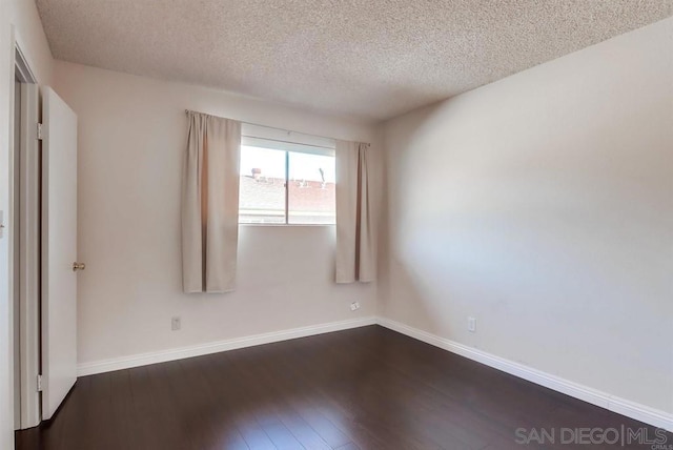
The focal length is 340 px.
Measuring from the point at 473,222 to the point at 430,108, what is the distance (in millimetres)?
1326

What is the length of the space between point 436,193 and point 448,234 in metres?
0.45

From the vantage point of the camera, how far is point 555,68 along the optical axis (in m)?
2.62

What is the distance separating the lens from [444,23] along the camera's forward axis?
2.19 meters

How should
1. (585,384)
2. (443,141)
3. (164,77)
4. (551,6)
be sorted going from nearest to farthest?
(551,6) < (585,384) < (164,77) < (443,141)

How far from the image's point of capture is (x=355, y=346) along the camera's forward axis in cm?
351

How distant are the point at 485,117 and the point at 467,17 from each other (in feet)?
3.91

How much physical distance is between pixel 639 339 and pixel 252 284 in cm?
310

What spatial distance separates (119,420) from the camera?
6.98 ft

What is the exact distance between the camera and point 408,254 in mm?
3924

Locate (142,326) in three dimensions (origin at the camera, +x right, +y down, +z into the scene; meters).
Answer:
(-1.67, 0.87, 2.95)

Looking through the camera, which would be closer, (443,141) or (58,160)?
(58,160)

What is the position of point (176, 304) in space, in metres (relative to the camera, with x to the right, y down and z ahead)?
(-1.46, 0.72, 3.11)

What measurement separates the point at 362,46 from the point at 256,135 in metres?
1.50

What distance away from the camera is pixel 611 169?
233 centimetres

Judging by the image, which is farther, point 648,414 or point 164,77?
point 164,77

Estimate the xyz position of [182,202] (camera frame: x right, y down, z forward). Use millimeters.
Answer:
(-1390, -204, 3088)

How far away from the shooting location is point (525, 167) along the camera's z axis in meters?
2.81

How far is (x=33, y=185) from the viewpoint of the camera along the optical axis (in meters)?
1.99

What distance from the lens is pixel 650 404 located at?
2.16 m

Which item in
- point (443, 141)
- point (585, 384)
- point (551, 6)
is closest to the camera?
point (551, 6)

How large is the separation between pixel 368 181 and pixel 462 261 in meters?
1.53

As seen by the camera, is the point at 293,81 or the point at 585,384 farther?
the point at 293,81
